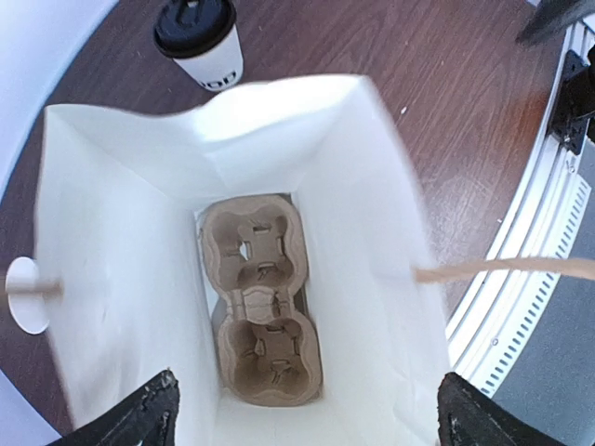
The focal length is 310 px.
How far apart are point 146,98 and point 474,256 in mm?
477

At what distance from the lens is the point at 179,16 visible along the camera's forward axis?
0.799 ft

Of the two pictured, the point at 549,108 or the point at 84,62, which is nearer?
the point at 549,108

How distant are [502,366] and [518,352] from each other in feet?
0.097

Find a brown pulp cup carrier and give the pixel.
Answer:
(261, 300)

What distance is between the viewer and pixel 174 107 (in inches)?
14.36

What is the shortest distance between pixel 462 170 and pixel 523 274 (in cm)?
16.1

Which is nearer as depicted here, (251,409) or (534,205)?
(251,409)

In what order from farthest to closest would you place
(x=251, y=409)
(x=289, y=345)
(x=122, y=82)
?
(x=122, y=82), (x=289, y=345), (x=251, y=409)

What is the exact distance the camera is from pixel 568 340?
33.2 cm

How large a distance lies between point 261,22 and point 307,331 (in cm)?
39.9

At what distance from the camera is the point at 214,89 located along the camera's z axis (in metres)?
0.358

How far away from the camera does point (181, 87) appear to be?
0.365 meters

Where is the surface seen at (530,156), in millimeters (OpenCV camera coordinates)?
(308, -104, 346)

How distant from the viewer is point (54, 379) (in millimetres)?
362

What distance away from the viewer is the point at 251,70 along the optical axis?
1.189 feet

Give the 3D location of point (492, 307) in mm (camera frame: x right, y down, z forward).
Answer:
(236, 95, 341)

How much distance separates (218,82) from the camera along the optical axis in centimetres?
33.7
